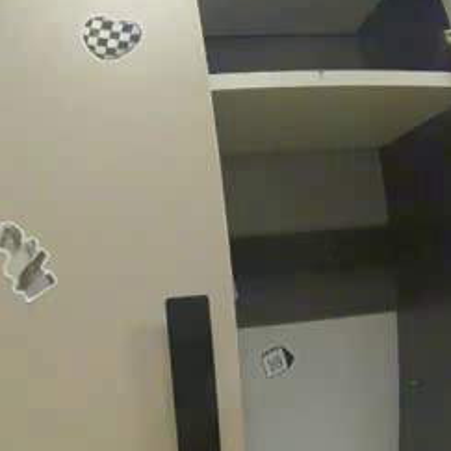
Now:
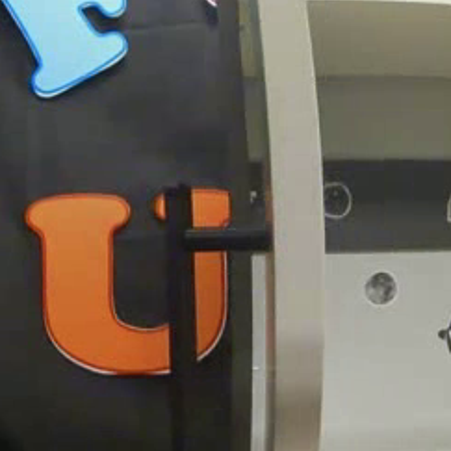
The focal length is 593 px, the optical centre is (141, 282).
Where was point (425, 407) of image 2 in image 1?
out of view
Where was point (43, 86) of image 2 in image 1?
out of view
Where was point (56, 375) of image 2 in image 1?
out of view
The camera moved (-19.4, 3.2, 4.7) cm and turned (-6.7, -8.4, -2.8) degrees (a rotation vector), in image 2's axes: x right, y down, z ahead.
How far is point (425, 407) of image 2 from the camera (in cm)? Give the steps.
Same point in image 1: out of view, so can't triangulate
Depth by eye ≈ 67.6 cm
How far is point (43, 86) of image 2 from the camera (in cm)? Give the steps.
Same point in image 1: out of view, so can't triangulate
Depth by eye ≈ 88.7 cm
